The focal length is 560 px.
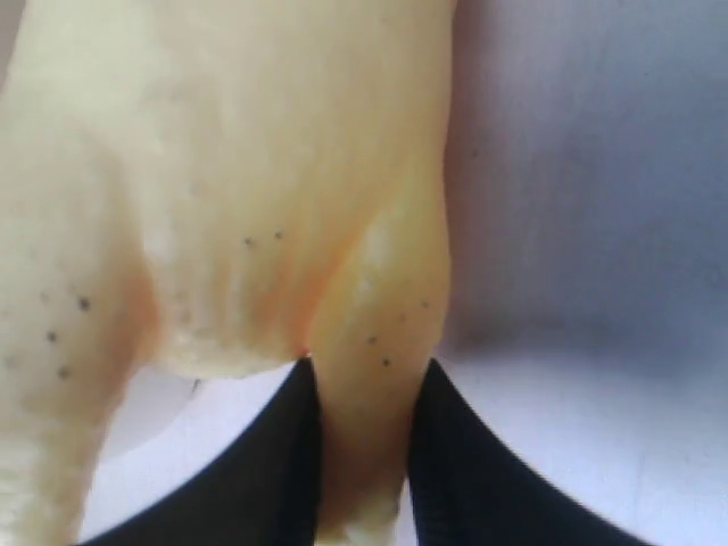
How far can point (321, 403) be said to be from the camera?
97 mm

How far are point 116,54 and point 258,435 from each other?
0.06 metres

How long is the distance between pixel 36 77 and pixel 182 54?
0.081 feet

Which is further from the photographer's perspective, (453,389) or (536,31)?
(536,31)

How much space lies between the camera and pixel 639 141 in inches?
4.47

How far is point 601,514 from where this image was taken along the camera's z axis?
12.3 cm

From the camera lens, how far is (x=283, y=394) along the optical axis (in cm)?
9.7

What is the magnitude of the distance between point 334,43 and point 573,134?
58 millimetres

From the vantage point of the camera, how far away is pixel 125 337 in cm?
9.2

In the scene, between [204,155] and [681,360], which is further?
[681,360]

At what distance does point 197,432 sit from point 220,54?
0.15 m

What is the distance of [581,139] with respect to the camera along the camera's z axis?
0.12 meters

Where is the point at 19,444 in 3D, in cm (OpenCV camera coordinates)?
(-5.3, 3.0, 8.8)

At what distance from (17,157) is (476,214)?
94 mm

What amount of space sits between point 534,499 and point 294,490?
29 mm

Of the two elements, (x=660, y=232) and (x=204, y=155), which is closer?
(x=204, y=155)

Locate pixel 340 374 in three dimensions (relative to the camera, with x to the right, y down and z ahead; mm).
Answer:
(-4, 22, 98)

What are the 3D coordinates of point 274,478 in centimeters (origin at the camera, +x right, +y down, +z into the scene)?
(-1.1, 3.0, 7.3)

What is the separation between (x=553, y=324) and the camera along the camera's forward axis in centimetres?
12.6

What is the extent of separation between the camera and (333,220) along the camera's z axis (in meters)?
0.10

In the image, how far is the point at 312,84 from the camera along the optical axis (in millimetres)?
92
